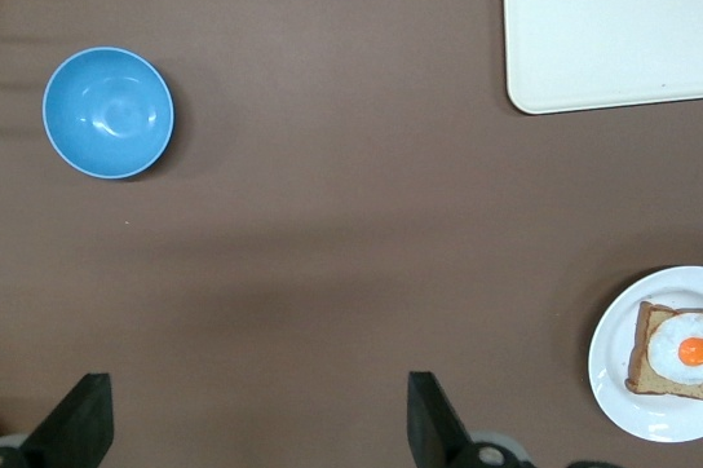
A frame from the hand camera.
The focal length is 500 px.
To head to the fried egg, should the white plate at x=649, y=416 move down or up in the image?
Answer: up
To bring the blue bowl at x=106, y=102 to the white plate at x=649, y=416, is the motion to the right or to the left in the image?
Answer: right
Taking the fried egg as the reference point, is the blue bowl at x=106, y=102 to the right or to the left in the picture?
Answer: left
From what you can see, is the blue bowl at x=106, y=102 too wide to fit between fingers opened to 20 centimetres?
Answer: no
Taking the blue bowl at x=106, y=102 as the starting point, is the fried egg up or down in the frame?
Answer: down
